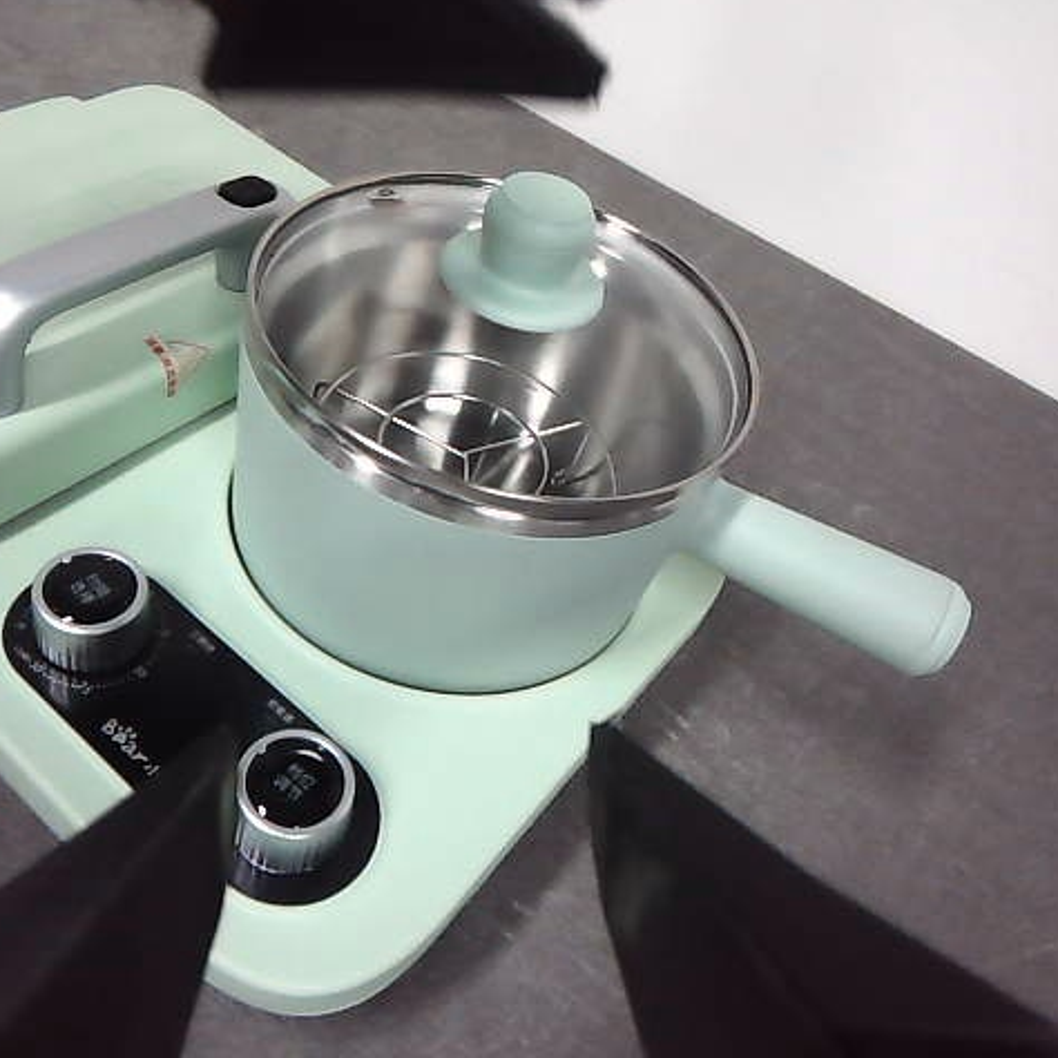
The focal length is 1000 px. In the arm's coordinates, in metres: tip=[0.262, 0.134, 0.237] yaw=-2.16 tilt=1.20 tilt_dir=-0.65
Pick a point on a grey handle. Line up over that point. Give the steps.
Grey handle: at (39, 286)
Spot straight below the gripper: below the image
Gap right in the image ≈ -0.104 m
Gap up in the image ≈ 0.199 m
Image right, in the arm's axes = (cos(yaw), sin(yaw)) = (cos(-2.16), sin(-2.16)) = (-0.556, -0.831)
Image up, in the arm's axes = (-sin(yaw), cos(yaw)) = (0.831, -0.556)
Move = gap right × image right + gap up × image up = -0.104 × (-0.556, -0.831) + 0.199 × (0.831, -0.556) = (0.223, -0.024) m
New position = tip + move = (0.262, 0.134) + (0.223, -0.024) = (0.485, 0.110) m
Length of the move = √(0.223² + (-0.024)²) = 0.224 m
Lined up before moving (within 0.02 m)? 0.224 ≥ 0.02, so no
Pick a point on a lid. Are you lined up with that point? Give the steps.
Lid: at (505, 360)
Spot straight below the gripper: below the image
Gap right in the image ≈ 0.049 m
Gap up in the image ≈ 0.242 m
Image right, in the arm's axes = (cos(yaw), sin(yaw)) = (cos(-2.16), sin(-2.16)) = (-0.556, -0.831)
Image up, in the arm's axes = (-sin(yaw), cos(yaw)) = (0.831, -0.556)
Move = gap right × image right + gap up × image up = 0.049 × (-0.556, -0.831) + 0.242 × (0.831, -0.556) = (0.174, -0.175) m
New position = tip + move = (0.262, 0.134) + (0.174, -0.175) = (0.436, -0.041) m
Length of the move = √(0.174² + (-0.175)²) = 0.247 m
Lined up (within 0.02 m)? 0.247 ≥ 0.02, so no
